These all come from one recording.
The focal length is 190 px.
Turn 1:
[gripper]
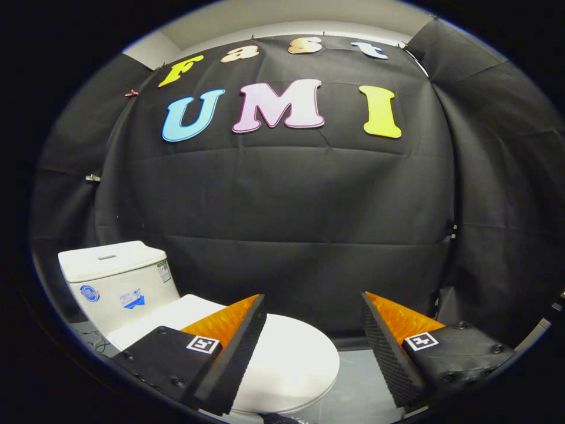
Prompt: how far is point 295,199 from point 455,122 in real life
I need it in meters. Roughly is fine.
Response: Straight line: 0.83m.

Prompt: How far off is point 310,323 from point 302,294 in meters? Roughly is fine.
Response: Roughly 0.17m.

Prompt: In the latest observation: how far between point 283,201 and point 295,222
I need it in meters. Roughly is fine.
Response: Around 0.09m.

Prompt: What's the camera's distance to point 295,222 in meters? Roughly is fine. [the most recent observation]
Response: It's about 0.67m away.

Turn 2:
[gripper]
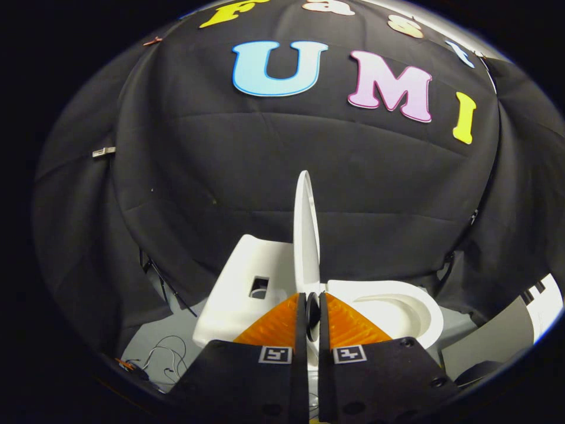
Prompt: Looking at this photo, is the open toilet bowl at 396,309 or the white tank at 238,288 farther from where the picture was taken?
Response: Farther: the open toilet bowl

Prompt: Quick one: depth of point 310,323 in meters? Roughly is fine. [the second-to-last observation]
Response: 0.66m from the camera.

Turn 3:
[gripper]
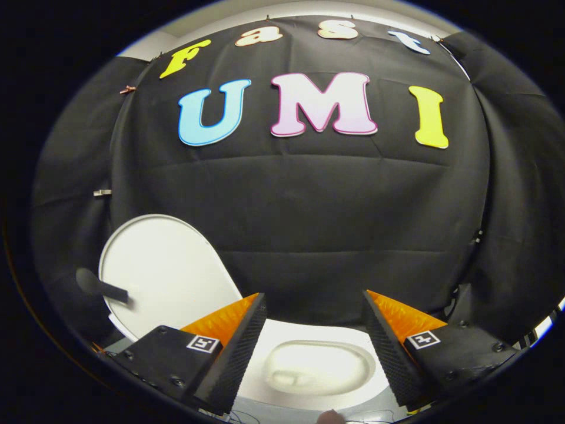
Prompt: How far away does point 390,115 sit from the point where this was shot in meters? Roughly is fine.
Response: Depth: 0.52m.

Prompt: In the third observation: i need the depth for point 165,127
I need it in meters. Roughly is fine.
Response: That's 0.66m.

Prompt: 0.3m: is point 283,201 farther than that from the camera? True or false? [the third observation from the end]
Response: True

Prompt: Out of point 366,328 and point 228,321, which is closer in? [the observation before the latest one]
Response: Point 366,328, by the look of it.

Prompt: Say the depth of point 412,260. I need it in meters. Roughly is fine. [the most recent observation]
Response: I'd estimate 0.63m.

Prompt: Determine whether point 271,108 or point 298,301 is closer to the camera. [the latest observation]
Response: The nearer one is point 271,108.

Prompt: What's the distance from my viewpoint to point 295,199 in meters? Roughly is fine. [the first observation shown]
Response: That's 0.67m.

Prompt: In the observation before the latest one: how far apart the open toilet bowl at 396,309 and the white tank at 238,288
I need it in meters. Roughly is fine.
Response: Somewhere around 0.58m.

